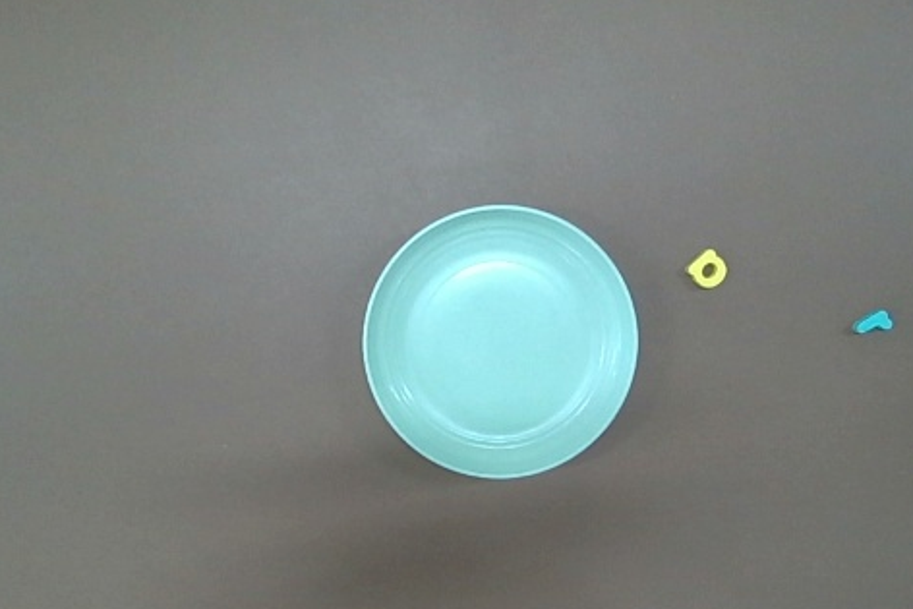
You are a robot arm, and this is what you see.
For a 40 centimetres opening, is the green plate narrow enough? Return a boolean.
True

What's the camera's distance to the green plate? Tell me briefly.
Somewhere near 55.5 centimetres.

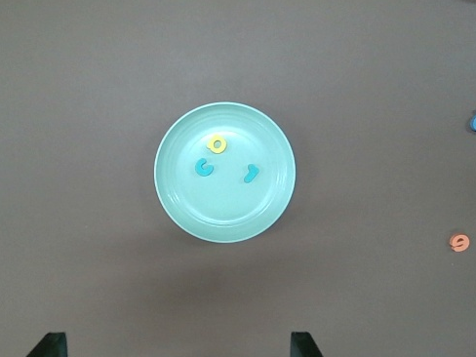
What's the camera's distance to the green plate? Tell me briefly.
Somewhere near 54.6 centimetres.

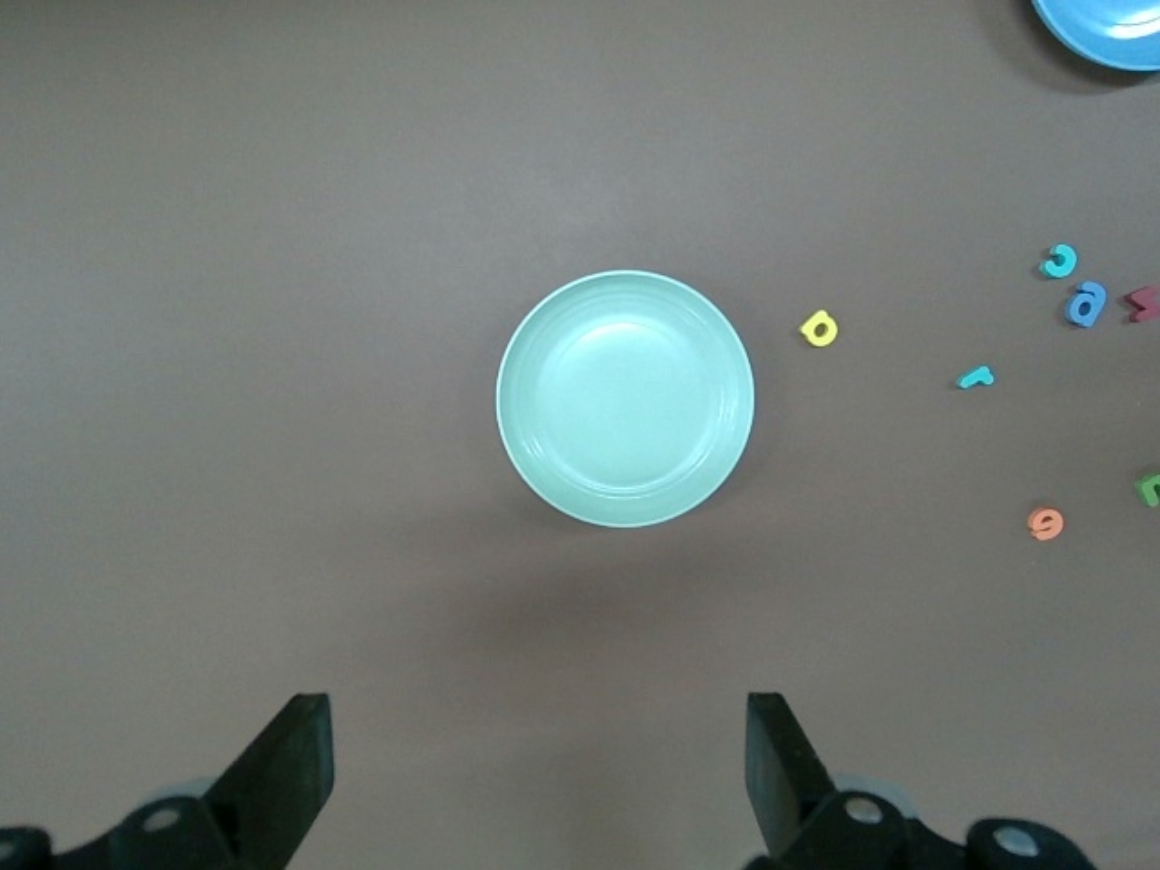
What's the camera's distance to the green plate? Tell me briefly.
Somewhere near 55.3 centimetres.

